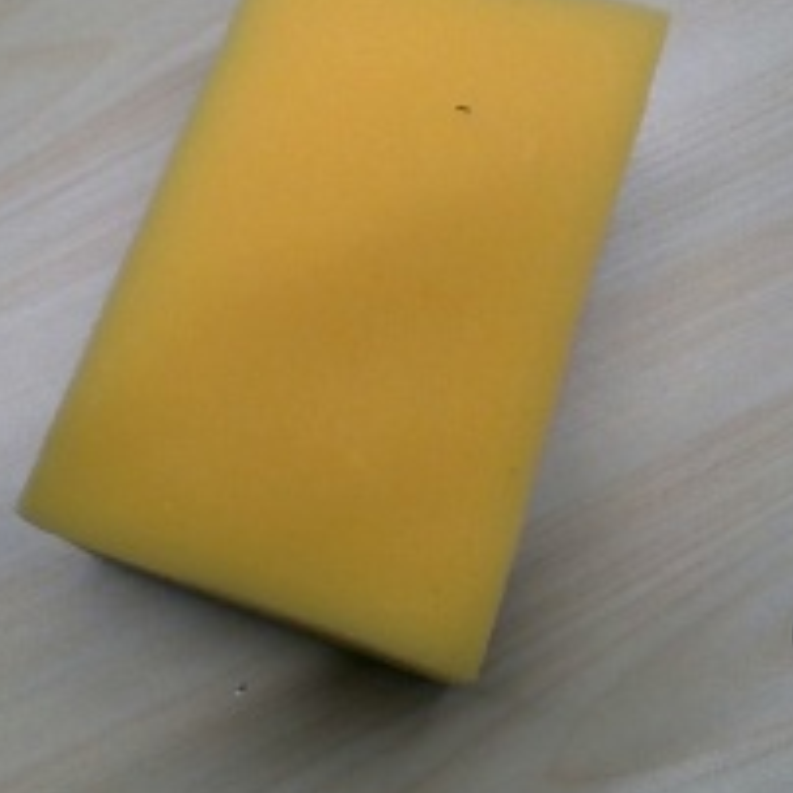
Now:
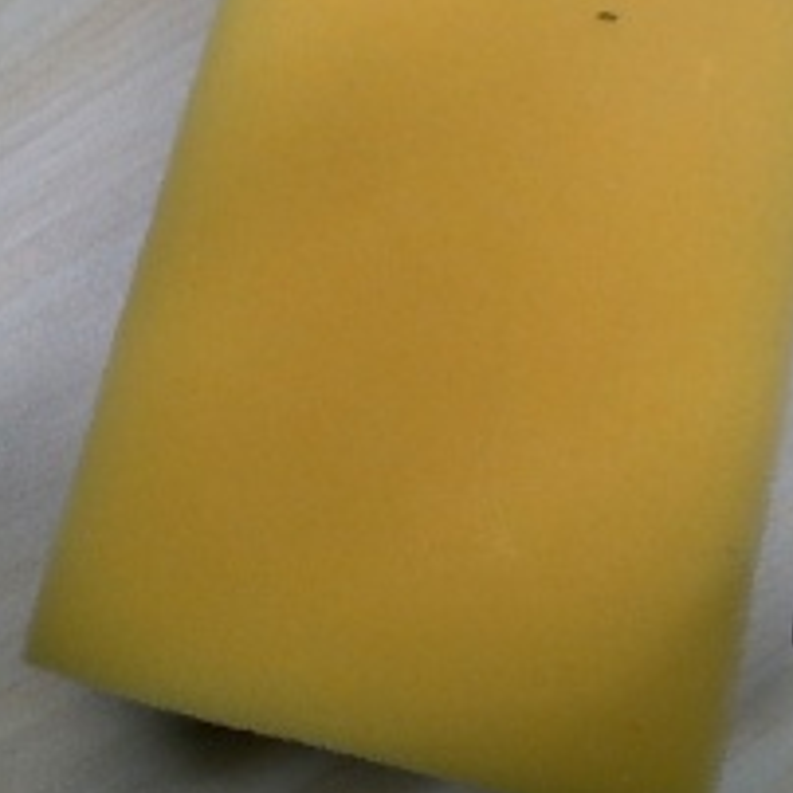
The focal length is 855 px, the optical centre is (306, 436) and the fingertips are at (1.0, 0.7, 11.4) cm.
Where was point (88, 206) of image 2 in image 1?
[111, 233]
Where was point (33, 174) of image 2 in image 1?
[74, 209]
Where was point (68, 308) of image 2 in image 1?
[86, 307]
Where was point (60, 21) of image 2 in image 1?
[107, 102]
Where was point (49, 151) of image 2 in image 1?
[87, 193]
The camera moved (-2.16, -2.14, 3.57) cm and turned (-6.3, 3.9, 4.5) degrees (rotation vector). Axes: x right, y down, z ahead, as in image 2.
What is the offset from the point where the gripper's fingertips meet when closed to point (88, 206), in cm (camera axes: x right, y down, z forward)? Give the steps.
Same point in image 1: (111, 233)
Lens distortion: small
With the camera's turn undone = (111, 233) rotated by (6.3, -3.9, -4.5) degrees = (21, 145)
Shift in x = 21 − 88 = -67 px
Pixels from centre = 21 − 306 = -285 px
Depth = (focal length × move right − pixels from centre × move ahead) / shift = (855 × (-2.16) − (-285) × 3.57) / (-67) = (-1846.8 − (-1017.45)) / (-67) = -829.35 / (-67) = 12.4 cm
Right of the camera = (x − centre x) × depth / focal length = (88 − 306) × 12.4 / 855 = -3.2 cm
Down from the camera = (y − centre y) × depth / focal length = (206 − 436) × 12.4 / 855 = -3.3 cm
Offset = (right, down, depth) − fingertips = (-3.2, -3.3, 12.4) − (1.0, 0.7, 11.4) = (-4.2, -4.0, 1.0) cm
Would the fingertips close on that exact spot? no
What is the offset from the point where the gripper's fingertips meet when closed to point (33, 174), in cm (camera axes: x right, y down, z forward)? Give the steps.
Same point in image 1: (74, 209)
Lens distortion: small
With the camera's turn undone = (74, 209) rotated by (6.3, -3.9, -4.5) degrees = (-21, 121)
Shift in x = -21 − 33 = -54 px
Pixels from centre = -21 − 306 = -327 px
Depth = (focal length × move right − pixels from centre × move ahead) / shift = (855 × (-2.16) − (-327) × 3.57) / (-54) = (-1846.8 − (-1167.39)) / (-54) = -679.41 / (-54) = 12.6 cm
Right of the camera = (x − centre x) × depth / focal length = (33 − 306) × 12.6 / 855 = -4.0 cm
Down from the camera = (y − centre y) × depth / focal length = (174 − 436) × 12.6 / 855 = -3.9 cm
Offset = (right, down, depth) − fingertips = (-4.0, -3.9, 12.6) − (1.0, 0.7, 11.4) = (-5.0, -4.6, 1.2) cm
Would the fingertips close on that exact spot? no
